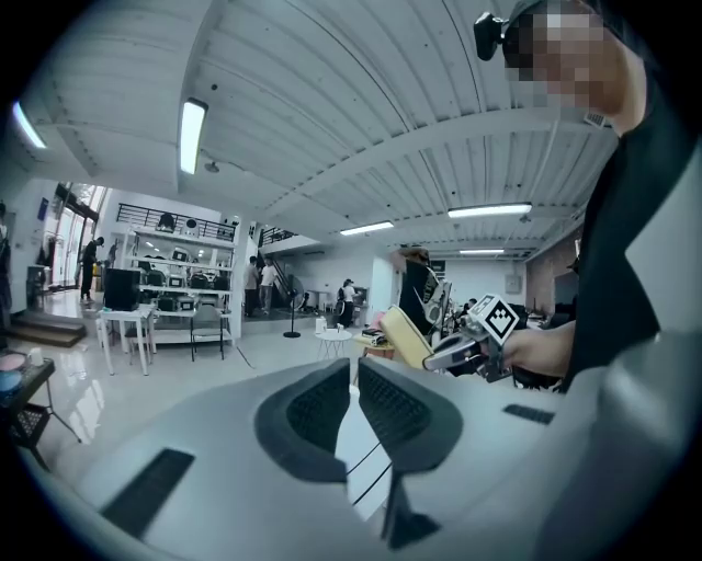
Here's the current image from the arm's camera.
Which of these is closer to the viewer: pixel x=351, y=199 or pixel x=267, y=336? -> pixel x=351, y=199
I'm trying to tell which is farther from the camera, pixel x=432, y=191 or pixel x=372, y=289. -> pixel x=372, y=289
From where this photo was taken, how far away is pixel x=336, y=238 in m? A rough figure will do. Digits only. -> 4.9
How far from the camera would you say pixel x=307, y=256 is in m? A rough figure will do. Digits only. -> 5.6
Quick one: depth of pixel x=463, y=299 in m? A rough figure will do. Digits only. -> 4.7
